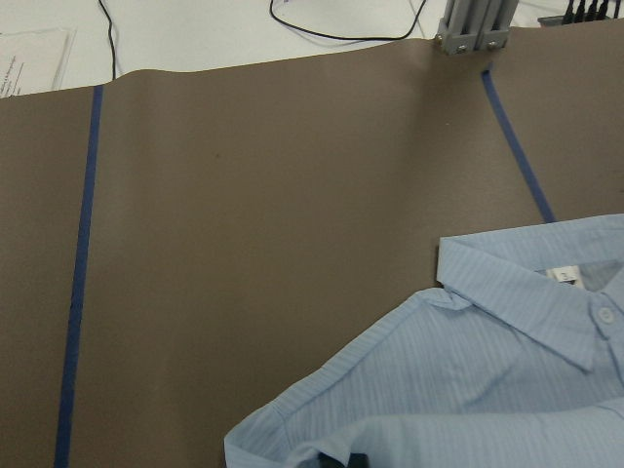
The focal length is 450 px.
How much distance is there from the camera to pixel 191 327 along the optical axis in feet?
1.160

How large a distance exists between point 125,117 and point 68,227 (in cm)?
12.8

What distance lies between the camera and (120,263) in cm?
38.1

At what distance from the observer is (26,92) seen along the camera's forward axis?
61.8cm

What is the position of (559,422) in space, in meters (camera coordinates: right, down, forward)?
(0.140, 0.106, 0.256)

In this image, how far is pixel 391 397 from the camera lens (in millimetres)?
323

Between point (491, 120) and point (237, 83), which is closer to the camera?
point (491, 120)

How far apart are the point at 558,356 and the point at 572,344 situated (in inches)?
0.61

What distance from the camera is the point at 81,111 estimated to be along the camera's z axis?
1.515 ft

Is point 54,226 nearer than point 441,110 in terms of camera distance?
Yes

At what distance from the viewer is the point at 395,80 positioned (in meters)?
0.466

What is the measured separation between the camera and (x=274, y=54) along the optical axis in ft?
2.112

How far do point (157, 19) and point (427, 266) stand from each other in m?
0.576

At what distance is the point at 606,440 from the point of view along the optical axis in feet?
0.802

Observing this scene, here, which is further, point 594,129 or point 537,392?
point 594,129

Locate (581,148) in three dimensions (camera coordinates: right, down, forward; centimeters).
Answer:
(24.9, -8.2, 41.9)

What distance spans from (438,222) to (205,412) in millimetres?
239

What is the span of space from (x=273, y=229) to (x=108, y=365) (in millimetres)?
166

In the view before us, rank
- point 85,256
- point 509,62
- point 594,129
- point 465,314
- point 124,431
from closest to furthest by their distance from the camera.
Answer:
point 124,431, point 465,314, point 85,256, point 594,129, point 509,62

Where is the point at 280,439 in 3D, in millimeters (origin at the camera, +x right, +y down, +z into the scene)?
(-22, 139, 312)

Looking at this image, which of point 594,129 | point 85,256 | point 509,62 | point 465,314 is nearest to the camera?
point 465,314

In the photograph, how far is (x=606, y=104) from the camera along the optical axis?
1.453ft

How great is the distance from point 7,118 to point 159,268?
25.1 centimetres
